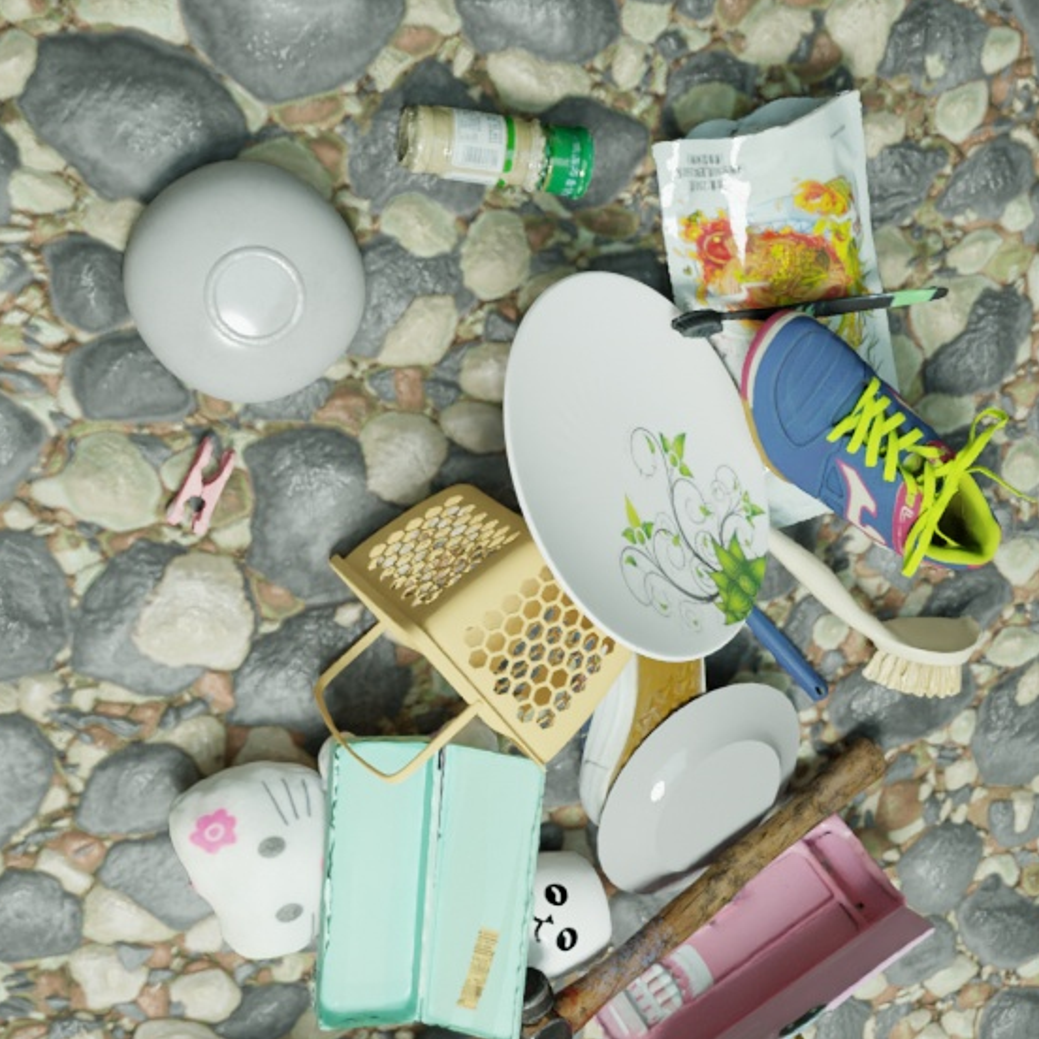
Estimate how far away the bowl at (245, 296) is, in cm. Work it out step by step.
Edge pixels: (242, 159), (242, 403)
Real size ≈ 13.7 cm
Size in the image = 403 − 159 = 244 px
Focal length ≈ 1730 px
Depth = focal length × real size / size in the image = 1730 × 13.7 / 244 = 97.1 cm
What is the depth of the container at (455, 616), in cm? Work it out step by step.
Edge pixels: (364, 539), (547, 765)
Real size ≈ 17.2 cm
Size in the image = √((547 − 364)² + (765 − 539)²) = 291 px
Depth = focal length × real size / size in the image = 1730 × 17.2 / 291 = 102.3 cm
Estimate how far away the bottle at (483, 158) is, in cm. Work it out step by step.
Edge pixels: (396, 135), (593, 166)
Real size ≈ 11.5 cm
Size in the image = √((593 − 396)² + (166 − 135)²) = 199 px
Depth = focal length × real size / size in the image = 1730 × 11.5 / 199 = 100.0 cm
